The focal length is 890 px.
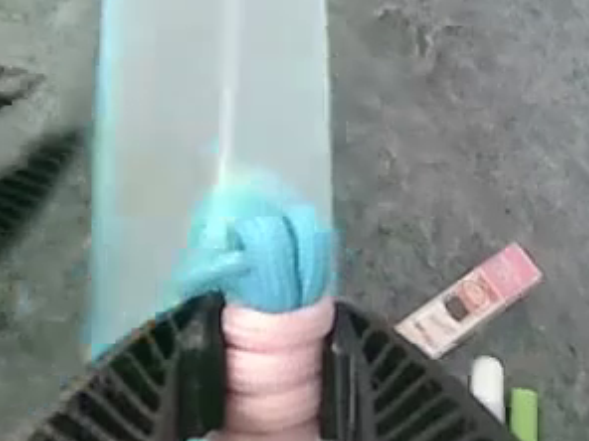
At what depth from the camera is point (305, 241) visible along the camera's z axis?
0.13 m

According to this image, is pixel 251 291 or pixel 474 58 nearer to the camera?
pixel 251 291

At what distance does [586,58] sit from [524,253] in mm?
87

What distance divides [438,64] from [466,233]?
0.07 m

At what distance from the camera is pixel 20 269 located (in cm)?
31.6

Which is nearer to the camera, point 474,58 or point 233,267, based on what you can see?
point 233,267

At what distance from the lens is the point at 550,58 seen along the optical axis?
14.04 inches

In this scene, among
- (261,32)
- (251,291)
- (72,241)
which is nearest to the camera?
(251,291)

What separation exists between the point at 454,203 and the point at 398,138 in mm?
33

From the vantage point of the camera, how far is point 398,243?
0.33 meters

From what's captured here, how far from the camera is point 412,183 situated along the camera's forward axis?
0.34 m

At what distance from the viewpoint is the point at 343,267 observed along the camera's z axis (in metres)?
0.33

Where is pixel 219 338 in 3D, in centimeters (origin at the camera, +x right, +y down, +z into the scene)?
(-1.0, 1.6, 12.2)

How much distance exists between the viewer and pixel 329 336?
4.96 inches

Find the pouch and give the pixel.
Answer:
(217,46)

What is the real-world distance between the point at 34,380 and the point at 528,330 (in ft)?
0.58

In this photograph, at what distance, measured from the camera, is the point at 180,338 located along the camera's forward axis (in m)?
0.12

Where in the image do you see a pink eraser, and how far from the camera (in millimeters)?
(472, 296), 319 millimeters

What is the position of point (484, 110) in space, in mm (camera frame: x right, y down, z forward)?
(75, -43, 348)
